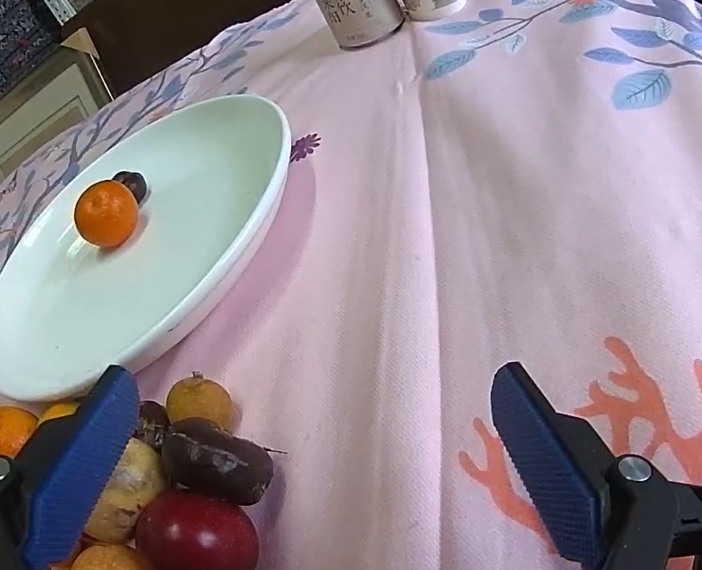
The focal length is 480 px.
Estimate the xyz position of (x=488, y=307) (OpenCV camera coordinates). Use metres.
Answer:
(0.050, 0.009, 0.170)

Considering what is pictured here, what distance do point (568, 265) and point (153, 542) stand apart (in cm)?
16.8

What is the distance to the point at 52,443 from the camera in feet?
0.249

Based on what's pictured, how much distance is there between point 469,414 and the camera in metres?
0.150

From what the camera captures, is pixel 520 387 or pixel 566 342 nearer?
pixel 520 387

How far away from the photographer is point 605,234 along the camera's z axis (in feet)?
0.533

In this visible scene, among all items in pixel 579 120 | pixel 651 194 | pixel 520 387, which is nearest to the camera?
pixel 520 387

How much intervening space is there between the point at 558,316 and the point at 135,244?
0.260 m

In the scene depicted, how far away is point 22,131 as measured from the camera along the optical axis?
1.104 meters

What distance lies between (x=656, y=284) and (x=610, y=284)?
1.7 centimetres

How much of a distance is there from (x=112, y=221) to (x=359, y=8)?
24.9cm

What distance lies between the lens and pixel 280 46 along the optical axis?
0.436m

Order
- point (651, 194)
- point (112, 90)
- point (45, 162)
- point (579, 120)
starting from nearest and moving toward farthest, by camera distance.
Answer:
1. point (651, 194)
2. point (579, 120)
3. point (45, 162)
4. point (112, 90)

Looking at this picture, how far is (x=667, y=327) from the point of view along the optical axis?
0.134 m

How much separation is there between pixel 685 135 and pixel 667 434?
130mm

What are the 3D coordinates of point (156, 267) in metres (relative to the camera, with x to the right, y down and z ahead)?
(-0.115, -0.009, 0.270)

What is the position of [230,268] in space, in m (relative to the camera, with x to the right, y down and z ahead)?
(-0.051, -0.007, 0.200)

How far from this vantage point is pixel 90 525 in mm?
134

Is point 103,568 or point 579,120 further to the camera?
point 579,120

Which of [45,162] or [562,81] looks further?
[45,162]

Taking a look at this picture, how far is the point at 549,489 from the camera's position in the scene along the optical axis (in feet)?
0.271

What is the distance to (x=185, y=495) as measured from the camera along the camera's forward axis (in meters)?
0.138

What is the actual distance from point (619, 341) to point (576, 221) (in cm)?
5.3
